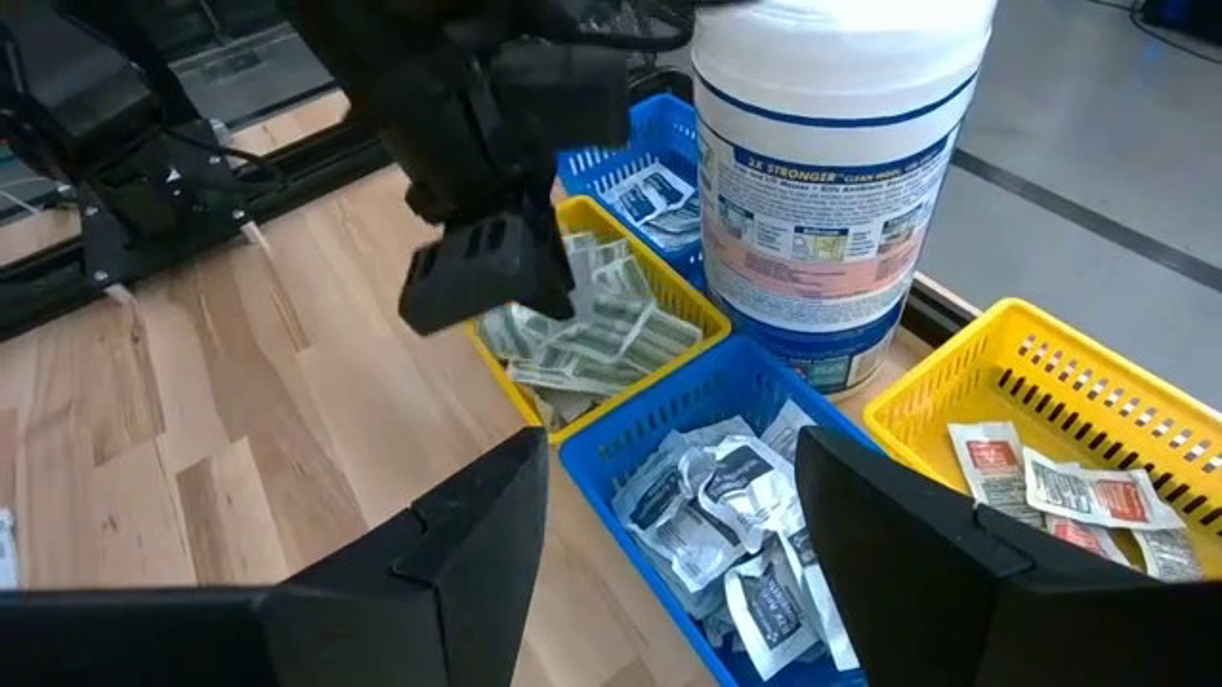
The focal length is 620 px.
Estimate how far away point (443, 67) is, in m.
0.236
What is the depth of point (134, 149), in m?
0.452
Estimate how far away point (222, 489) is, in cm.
36.1
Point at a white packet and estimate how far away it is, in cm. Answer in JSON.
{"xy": [986, 441], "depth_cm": 31.3}
